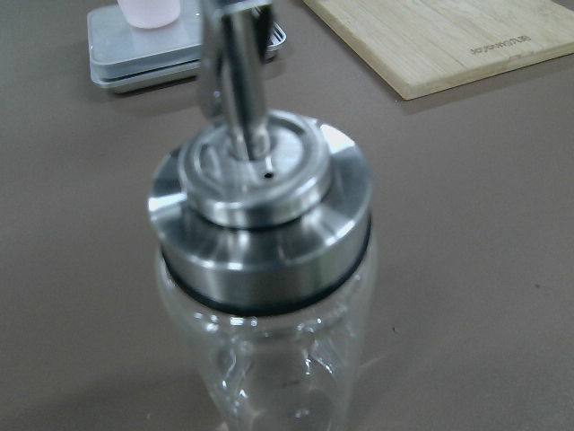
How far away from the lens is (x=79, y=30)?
53.1 centimetres

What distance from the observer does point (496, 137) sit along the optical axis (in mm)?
347

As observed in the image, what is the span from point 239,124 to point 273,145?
11 mm

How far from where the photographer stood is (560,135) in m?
0.34

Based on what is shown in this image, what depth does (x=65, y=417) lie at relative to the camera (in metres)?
0.22

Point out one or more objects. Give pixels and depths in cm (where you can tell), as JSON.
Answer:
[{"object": "bamboo cutting board", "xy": [448, 35], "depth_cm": 43.1}, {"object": "pink cup", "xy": [150, 10]}, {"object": "glass bottle", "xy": [268, 305]}, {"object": "brown table", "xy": [494, 268], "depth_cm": 26.3}, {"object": "kitchen scale", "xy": [152, 67], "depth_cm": 40.7}]

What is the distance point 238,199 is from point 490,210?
0.27 metres

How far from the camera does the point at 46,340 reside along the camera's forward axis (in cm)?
24.9

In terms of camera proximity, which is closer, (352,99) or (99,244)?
(99,244)

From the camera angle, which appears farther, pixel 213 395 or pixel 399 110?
pixel 399 110

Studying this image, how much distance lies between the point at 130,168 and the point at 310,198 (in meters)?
0.30

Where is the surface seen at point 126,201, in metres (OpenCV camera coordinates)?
(-0.125, -0.010, 0.323)

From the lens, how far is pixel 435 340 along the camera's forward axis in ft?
0.77

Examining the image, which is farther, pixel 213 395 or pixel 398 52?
pixel 398 52

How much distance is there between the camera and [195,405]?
21.9 cm

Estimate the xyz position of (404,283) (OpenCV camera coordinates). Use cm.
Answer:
(7.3, 4.3, 26.1)

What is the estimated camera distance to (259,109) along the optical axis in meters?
0.08

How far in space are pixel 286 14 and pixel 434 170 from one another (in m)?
0.32
